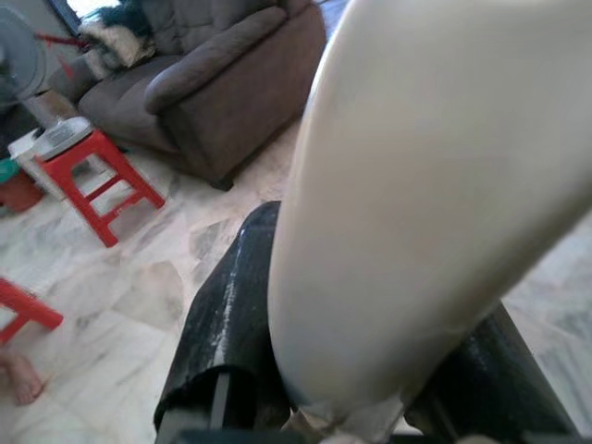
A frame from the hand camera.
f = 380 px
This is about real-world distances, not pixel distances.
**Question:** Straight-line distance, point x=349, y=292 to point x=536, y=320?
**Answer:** 93.2 cm

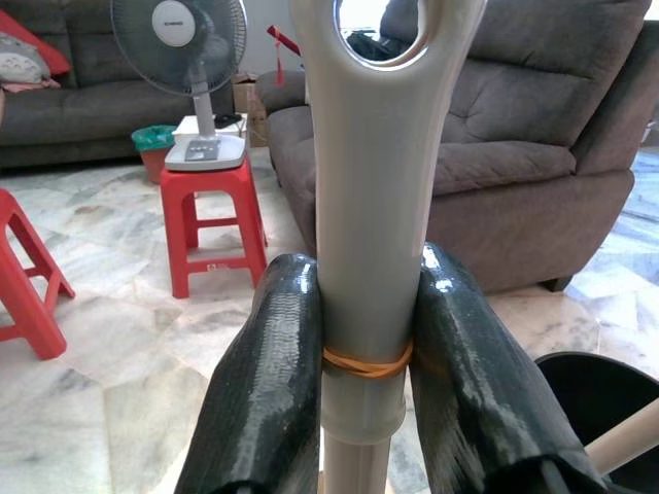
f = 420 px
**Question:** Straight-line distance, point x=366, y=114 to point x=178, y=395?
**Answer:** 111.5 cm

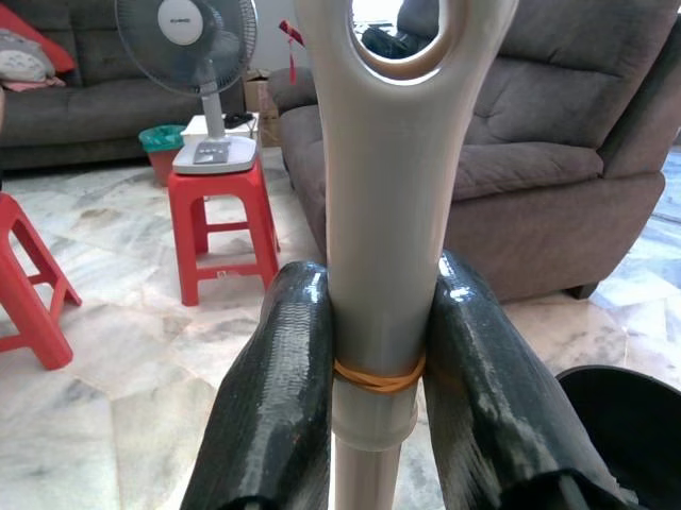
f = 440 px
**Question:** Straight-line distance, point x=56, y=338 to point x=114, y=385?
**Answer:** 21.1 cm

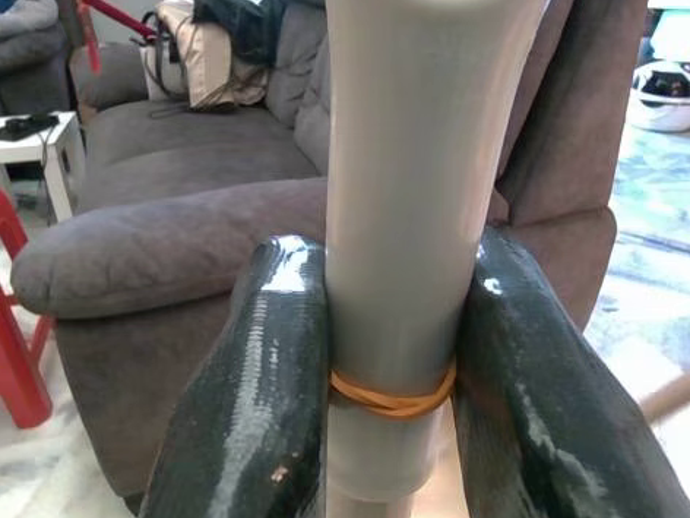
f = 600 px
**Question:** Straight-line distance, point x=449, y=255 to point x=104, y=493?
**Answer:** 112.5 cm

